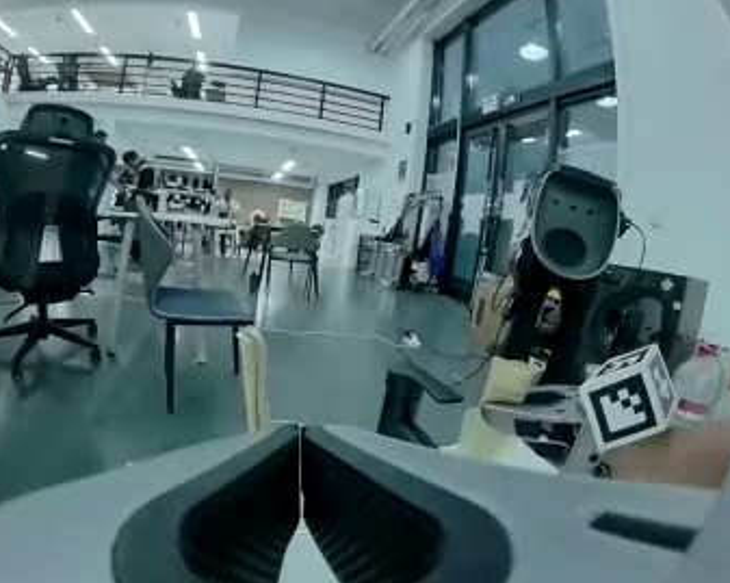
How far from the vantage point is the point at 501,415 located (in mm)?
351

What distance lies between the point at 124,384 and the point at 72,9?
768.0 cm

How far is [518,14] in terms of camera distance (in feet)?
11.07

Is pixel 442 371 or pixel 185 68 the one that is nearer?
pixel 442 371

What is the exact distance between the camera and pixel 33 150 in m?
0.76

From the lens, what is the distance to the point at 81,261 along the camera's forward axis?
106.5 cm

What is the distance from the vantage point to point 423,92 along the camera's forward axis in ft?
16.39

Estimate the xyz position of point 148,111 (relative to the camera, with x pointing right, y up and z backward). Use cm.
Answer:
(-348.6, 302.5, -418.1)

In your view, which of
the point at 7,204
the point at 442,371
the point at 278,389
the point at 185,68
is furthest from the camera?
the point at 185,68

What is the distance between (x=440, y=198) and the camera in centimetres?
462.0

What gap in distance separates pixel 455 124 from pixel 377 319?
3.33 metres

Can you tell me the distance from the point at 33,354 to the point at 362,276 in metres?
4.61

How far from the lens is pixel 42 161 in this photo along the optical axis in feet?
2.64

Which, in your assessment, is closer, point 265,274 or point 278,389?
point 278,389

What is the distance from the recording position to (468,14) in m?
3.98

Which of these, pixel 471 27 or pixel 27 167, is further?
pixel 471 27

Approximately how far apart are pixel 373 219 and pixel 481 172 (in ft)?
7.33

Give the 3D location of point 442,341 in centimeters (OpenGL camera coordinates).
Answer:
(62.9, -39.9, -266.5)

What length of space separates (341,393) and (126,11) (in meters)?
7.50

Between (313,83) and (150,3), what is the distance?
350.6 cm

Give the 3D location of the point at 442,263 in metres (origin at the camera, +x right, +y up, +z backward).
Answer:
(1.081, 0.381, -4.572)

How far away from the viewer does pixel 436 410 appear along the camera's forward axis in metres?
1.57

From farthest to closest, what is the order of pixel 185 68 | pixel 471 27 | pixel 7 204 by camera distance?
pixel 185 68 → pixel 471 27 → pixel 7 204
